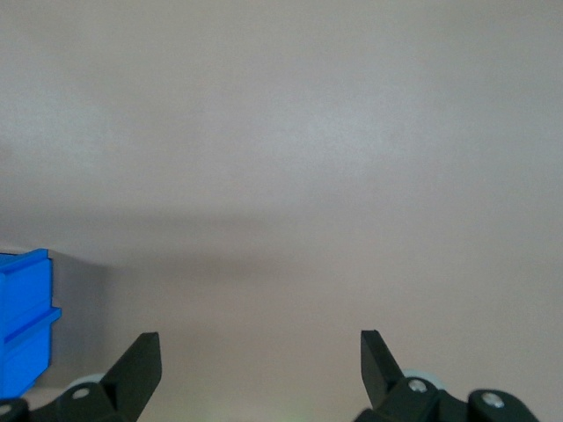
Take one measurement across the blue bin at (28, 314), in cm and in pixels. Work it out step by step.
Real size ≈ 24.1 cm
Opposite edges: (30, 252), (30, 387)
Size in the image = 387 − 252 = 135 px
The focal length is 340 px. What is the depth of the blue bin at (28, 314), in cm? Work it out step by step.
Distance from the camera = focal length × real size / size in the image = 340 × 24.1 / 135 = 60.7 cm
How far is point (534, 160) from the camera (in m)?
0.626
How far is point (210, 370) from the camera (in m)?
0.684
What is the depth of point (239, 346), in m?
0.677
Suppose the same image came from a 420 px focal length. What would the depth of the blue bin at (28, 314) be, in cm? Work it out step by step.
Distance from the camera = focal length × real size / size in the image = 420 × 24.1 / 135 = 75.0 cm
